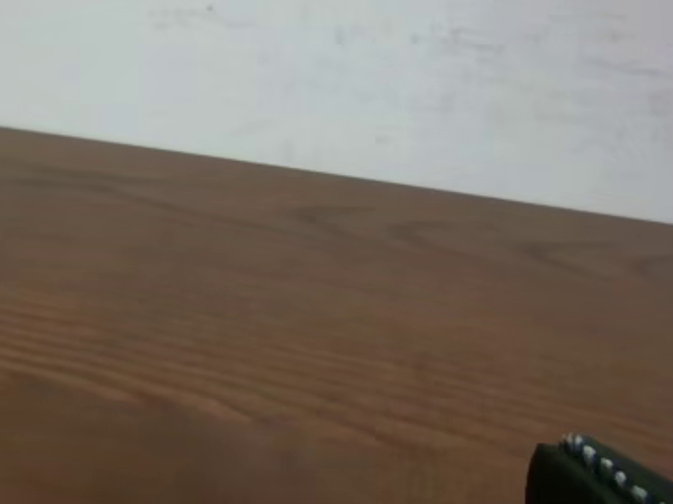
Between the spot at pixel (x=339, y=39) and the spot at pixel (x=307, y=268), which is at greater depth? the spot at pixel (x=339, y=39)
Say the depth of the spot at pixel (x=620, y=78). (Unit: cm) 57.0 cm
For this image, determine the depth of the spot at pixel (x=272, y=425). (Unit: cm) 32.1 cm
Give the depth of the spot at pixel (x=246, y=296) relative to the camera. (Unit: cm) 41.7 cm
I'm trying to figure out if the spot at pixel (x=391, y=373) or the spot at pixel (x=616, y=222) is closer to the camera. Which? the spot at pixel (x=391, y=373)
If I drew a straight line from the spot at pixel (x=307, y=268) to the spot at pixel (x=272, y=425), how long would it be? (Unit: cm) 16.2 cm
